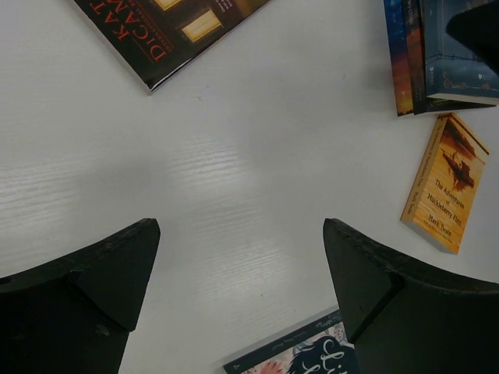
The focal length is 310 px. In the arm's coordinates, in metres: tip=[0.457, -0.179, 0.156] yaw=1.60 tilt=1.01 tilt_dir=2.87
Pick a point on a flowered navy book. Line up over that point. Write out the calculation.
Flowered navy book: pixel (317, 348)
Where the gripper would land: (178, 217)
Offset right in the picture ≈ 0.143 m
Offset up in the picture ≈ -0.139 m
Picture right, in the arm's axes = (cos(yaw), sin(yaw)) = (cos(1.60), sin(1.60)) = (-0.029, 1.000)
Picture up, in the arm's axes = (-sin(yaw), cos(yaw)) = (-1.000, -0.029)
Move = offset right × picture right + offset up × picture up = 0.143 × (-0.029, 1.000) + (-0.139) × (-1.000, -0.029) = (0.135, 0.147) m
Target = tip + move = (0.457, -0.179) + (0.135, 0.147) = (0.592, -0.032) m
Distance to move = √(0.135² + 0.147²) = 0.200 m
Lined up already (within 0.02 m)? 0.200 ≥ 0.02, so no
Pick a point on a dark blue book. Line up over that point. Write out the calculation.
Dark blue book: pixel (458, 75)
Where the gripper would land: (178, 217)
Offset right in the picture ≈ 0.285 m
Offset up in the picture ≈ 0.152 m
Picture right, in the arm's axes = (cos(yaw), sin(yaw)) = (cos(1.60), sin(1.60)) = (-0.029, 1.000)
Picture up, in the arm's axes = (-sin(yaw), cos(yaw)) = (-1.000, -0.029)
Move = offset right × picture right + offset up × picture up = 0.285 × (-0.029, 1.000) + 0.152 × (-1.000, -0.029) = (-0.160, 0.281) m
Target = tip + move = (0.457, -0.179) + (-0.160, 0.281) = (0.297, 0.102) m
Distance to move = √((-0.160)² + 0.281²) = 0.323 m
Lined up already (within 0.02 m)? 0.323 ≥ 0.02, so no
